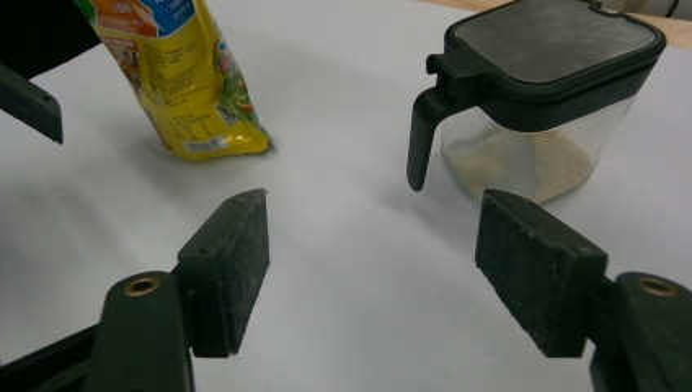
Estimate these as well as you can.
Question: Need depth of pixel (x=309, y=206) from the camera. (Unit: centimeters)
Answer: Close to 23.5 centimeters.

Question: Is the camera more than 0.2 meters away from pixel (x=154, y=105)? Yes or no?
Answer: yes

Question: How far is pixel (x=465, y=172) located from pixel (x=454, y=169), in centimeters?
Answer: They're about 1.2 centimeters apart.

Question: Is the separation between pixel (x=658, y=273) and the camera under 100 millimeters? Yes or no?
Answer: no

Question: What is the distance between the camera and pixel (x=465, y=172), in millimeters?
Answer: About 213 millimeters.

